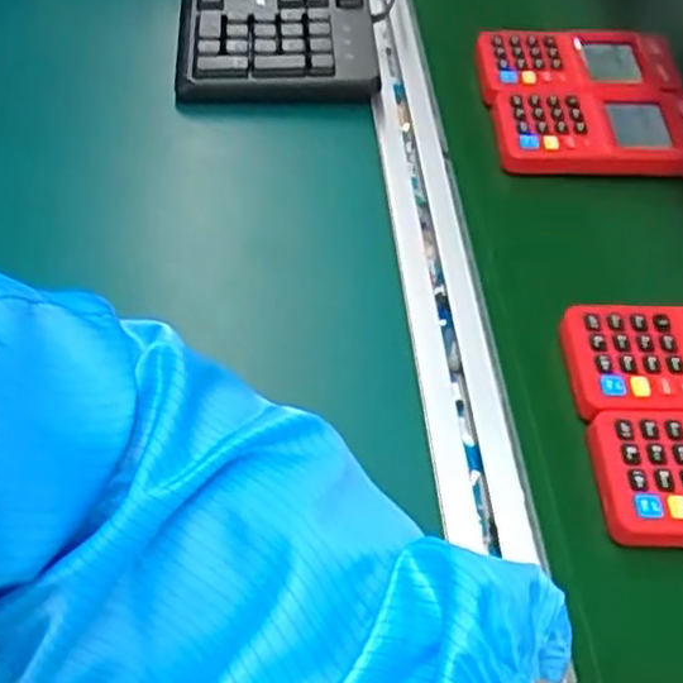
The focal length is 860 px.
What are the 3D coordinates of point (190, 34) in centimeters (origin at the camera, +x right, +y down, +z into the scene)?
(-10.7, -21.3, 61.6)

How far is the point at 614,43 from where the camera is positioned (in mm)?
645

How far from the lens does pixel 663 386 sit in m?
0.448

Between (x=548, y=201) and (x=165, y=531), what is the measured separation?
388mm

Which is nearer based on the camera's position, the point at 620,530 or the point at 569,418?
the point at 620,530

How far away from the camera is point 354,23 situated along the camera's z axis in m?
0.657

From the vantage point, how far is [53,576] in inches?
11.32

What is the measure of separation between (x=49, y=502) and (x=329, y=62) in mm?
415

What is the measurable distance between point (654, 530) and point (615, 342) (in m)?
0.111

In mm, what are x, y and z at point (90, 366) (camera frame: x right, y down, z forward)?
(-92, 10, 308)

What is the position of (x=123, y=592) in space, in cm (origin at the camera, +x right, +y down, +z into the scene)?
(-8.3, 9.5, 31.3)

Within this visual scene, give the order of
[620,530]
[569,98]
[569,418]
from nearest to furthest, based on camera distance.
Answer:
[620,530], [569,418], [569,98]

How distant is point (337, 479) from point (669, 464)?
17.9 centimetres

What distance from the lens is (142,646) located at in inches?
12.26

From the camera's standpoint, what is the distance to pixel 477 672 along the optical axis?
0.273 metres

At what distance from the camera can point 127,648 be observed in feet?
1.025

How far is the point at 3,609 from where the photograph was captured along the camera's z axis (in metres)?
0.297

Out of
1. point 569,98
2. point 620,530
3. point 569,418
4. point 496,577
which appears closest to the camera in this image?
point 496,577

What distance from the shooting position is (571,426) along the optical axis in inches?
17.60

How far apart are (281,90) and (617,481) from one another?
34.6 cm

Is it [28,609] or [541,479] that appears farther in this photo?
[541,479]

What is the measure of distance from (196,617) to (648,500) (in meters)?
0.220

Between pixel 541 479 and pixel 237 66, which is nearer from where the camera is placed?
pixel 541 479
